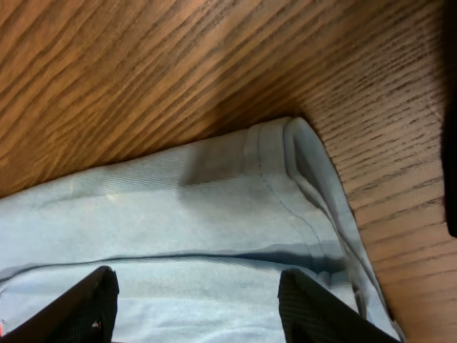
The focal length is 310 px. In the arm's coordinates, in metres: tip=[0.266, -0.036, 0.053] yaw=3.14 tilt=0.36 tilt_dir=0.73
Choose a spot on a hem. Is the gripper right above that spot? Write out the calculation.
Hem: at (295, 162)
Where the gripper would land: (232, 173)
Offset right in the picture ≈ 0.025 m
Offset up in the picture ≈ 0.011 m
Picture right, in the arm's axes = (cos(yaw), sin(yaw)) = (cos(3.14), sin(3.14)) = (-1.000, 0.002)
Picture up, in the arm's axes = (-sin(yaw), cos(yaw)) = (-0.002, -1.000)
Move = offset right * picture right + offset up * picture up = 0.025 * (-1.000, 0.002) + 0.011 * (-0.002, -1.000) = (-0.025, -0.011) m
Target = tip + move = (0.266, -0.036) + (-0.025, -0.011) = (0.241, -0.047) m
Length of the move = sqrt((-0.025)^2 + (-0.011)^2) = 0.027 m
Lined up (within 0.02 m)? 0.027 >= 0.02, so no
